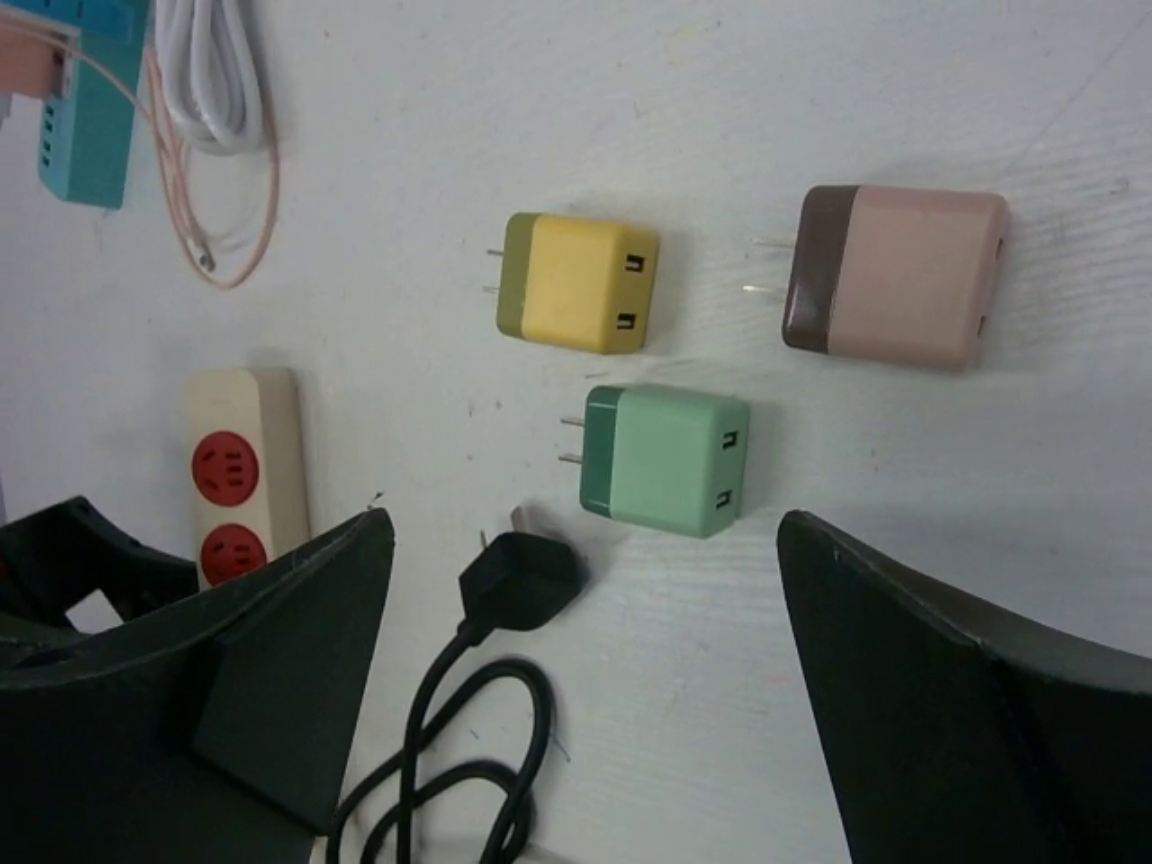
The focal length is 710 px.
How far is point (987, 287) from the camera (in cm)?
15.9
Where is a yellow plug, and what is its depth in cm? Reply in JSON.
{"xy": [578, 278], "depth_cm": 21.6}
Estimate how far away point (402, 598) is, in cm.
32.3
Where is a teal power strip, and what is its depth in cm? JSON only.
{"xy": [85, 125], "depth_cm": 41.3}
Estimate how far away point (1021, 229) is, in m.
0.170
